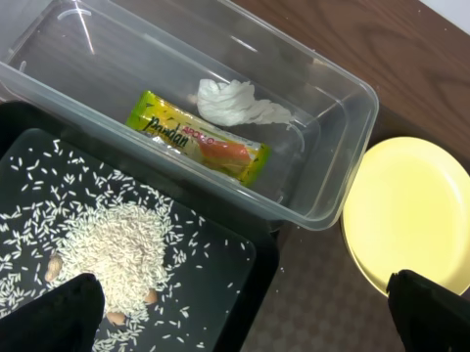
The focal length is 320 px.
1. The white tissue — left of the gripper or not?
yes
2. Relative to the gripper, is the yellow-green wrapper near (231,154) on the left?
yes
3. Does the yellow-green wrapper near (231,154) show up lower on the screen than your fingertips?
No.
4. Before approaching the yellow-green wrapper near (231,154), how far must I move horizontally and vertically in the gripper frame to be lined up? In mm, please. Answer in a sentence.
The gripper should go 12 mm to the left and 46 mm down.
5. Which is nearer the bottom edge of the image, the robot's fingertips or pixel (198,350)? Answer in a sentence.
Pixel (198,350) is closer to the bottom edge than the robot's fingertips.
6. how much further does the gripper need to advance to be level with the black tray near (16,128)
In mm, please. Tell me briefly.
It's 199 mm.
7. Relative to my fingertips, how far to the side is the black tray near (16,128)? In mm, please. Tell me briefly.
It's 202 mm to the left.
